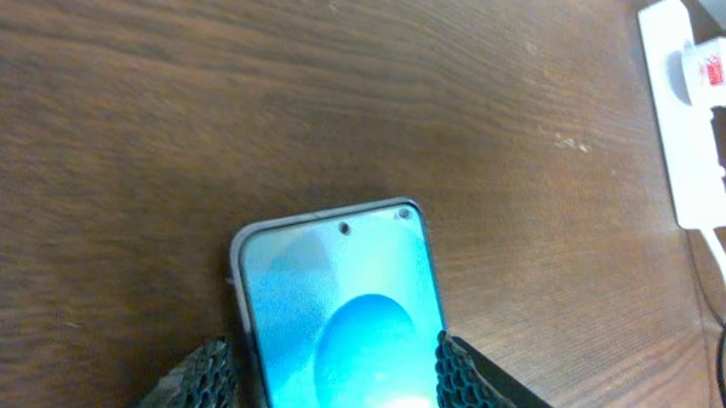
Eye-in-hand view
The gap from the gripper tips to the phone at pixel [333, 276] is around two centimetres.
